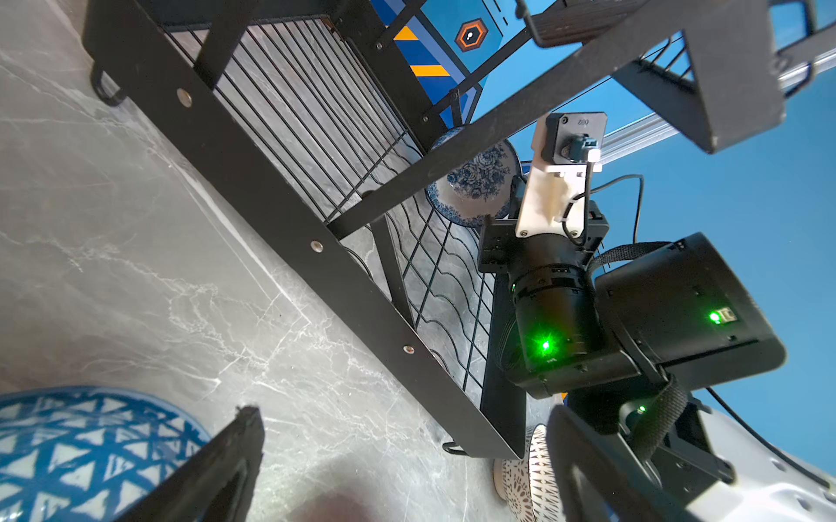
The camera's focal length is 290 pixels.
[request] Which half of a non-mirrored copy of this photo contains the part of the blue triangle-patterned bowl seen at (68,448), left or right?
[reply] Left.
[request] Which vertical rule-of-thirds line is the blue triangle-patterned bowl seen at (68,448) nearer to: right or left?
[reply] Left.
